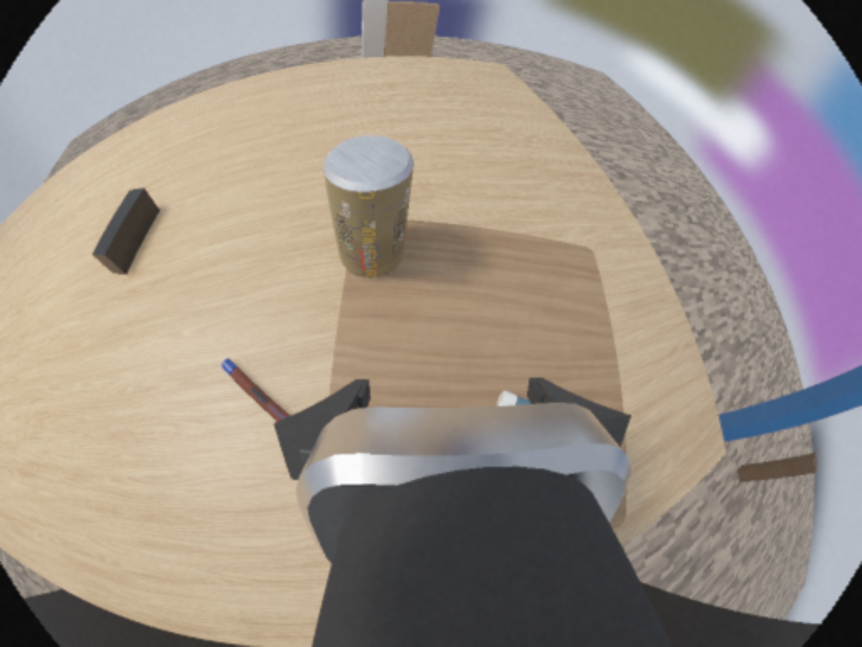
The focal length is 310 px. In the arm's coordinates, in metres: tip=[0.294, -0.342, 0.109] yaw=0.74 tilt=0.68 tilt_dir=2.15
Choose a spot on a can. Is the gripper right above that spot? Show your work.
Can: pixel (369, 203)
Going straight down, the gripper lands at: (421, 413)
Gap right in the image ≈ -0.047 m
Gap up in the image ≈ 0.125 m
Image right, in the arm's axes = (cos(yaw), sin(yaw)) = (cos(0.74), sin(0.74)) = (0.738, 0.674)
Image up, in the arm's axes = (-sin(yaw), cos(yaw)) = (-0.674, 0.738)
Move = gap right · image right + gap up · image up = -0.047 · (0.738, 0.674) + 0.125 · (-0.674, 0.738) = (-0.119, 0.061) m
New position = tip + move = (0.294, -0.342) + (-0.119, 0.061) = (0.175, -0.281) m
Distance to move = √((-0.119)² + 0.061²) = 0.134 m
Lined up (within 0.02 m)? 0.134 ≥ 0.02, so no
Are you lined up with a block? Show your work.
Block: pixel (127, 231)
Going straight down, the gripper lands at: (421, 413)
Gap right in the image ≈ -0.382 m
Gap up in the image ≈ 0.176 m
Image right, in the arm's axes = (cos(yaw), sin(yaw)) = (cos(0.74), sin(0.74)) = (0.738, 0.674)
Image up, in the arm's axes = (-sin(yaw), cos(yaw)) = (-0.674, 0.738)
Move = gap right · image right + gap up · image up = -0.382 · (0.738, 0.674) + 0.176 · (-0.674, 0.738) = (-0.401, -0.128) m
New position = tip + move = (0.294, -0.342) + (-0.401, -0.128) = (-0.107, -0.470) m
Distance to move = √((-0.401)² + (-0.128)²) = 0.421 m
Lined up (within 0.02 m)? 0.421 ≥ 0.02, so no
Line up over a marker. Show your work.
Marker: pixel (253, 391)
Going straight down, the gripper lands at: (421, 413)
Gap right in the image ≈ -0.145 m
Gap up in the image ≈ 0.008 m
Image right, in the arm's axes = (cos(yaw), sin(yaw)) = (cos(0.74), sin(0.74)) = (0.738, 0.674)
Image up, in the arm's axes = (-sin(yaw), cos(yaw)) = (-0.674, 0.738)
Move = gap right · image right + gap up · image up = -0.145 · (0.738, 0.674) + 0.008 · (-0.674, 0.738) = (-0.112, -0.092) m
New position = tip + move = (0.294, -0.342) + (-0.112, -0.092) = (0.182, -0.434) m
Distance to move = √((-0.112)² + (-0.092)²) = 0.145 m
Lined up to begin with (within 0.02 m)? 0.145 ≥ 0.02, so no
